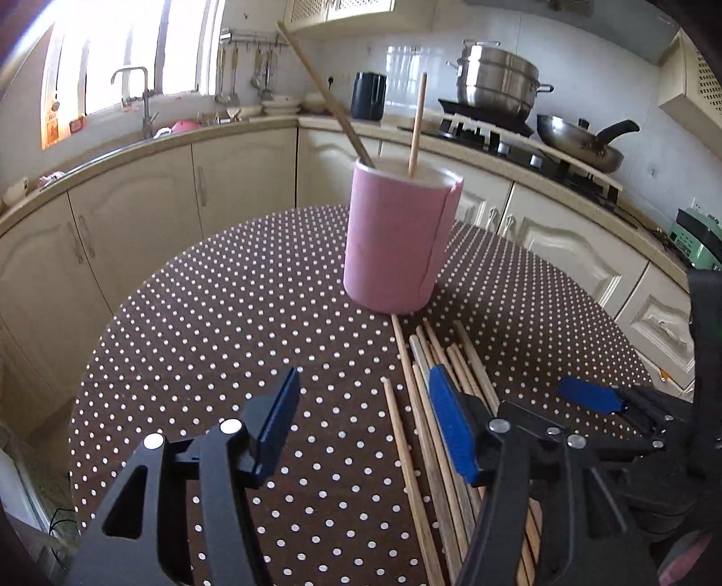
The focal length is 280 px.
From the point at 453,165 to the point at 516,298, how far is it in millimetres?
524

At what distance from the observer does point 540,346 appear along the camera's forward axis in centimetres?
21.5

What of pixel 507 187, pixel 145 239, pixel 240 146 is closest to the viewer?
pixel 507 187

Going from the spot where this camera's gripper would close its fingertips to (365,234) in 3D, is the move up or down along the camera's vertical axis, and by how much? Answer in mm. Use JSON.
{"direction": "up", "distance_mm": 81}

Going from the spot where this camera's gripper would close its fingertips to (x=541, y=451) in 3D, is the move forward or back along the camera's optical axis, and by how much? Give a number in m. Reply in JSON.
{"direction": "back", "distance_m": 0.070}

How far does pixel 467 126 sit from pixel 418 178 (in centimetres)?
79.7

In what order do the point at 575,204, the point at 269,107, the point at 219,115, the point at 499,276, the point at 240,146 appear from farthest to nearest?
the point at 269,107
the point at 219,115
the point at 240,146
the point at 575,204
the point at 499,276

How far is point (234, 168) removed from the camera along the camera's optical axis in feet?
2.669

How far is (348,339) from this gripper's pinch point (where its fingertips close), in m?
0.073

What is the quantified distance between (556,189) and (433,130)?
23.33 inches

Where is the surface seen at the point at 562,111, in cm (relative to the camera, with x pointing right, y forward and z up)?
(80.7, 69.7, 76.6)

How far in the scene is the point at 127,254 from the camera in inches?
24.93

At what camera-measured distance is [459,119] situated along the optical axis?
0.677 metres

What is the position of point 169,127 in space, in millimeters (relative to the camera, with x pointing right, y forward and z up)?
(-914, 873, 820)

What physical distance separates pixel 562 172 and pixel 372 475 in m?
0.972

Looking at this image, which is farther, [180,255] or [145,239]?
[145,239]

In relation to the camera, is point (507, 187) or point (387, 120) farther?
point (387, 120)

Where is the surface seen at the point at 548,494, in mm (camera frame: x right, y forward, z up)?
(52, 50, -54)

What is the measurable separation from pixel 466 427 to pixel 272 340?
0.502 ft

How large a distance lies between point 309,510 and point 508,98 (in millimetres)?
1008

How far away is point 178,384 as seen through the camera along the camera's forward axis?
0.150 metres

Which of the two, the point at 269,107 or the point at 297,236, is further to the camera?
the point at 269,107

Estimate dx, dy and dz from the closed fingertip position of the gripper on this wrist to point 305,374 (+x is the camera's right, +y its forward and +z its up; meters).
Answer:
(-0.037, 0.044, -0.013)

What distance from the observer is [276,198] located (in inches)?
40.61

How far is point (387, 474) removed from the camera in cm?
12.9

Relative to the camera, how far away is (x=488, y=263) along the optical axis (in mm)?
318

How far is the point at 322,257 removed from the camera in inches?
11.15
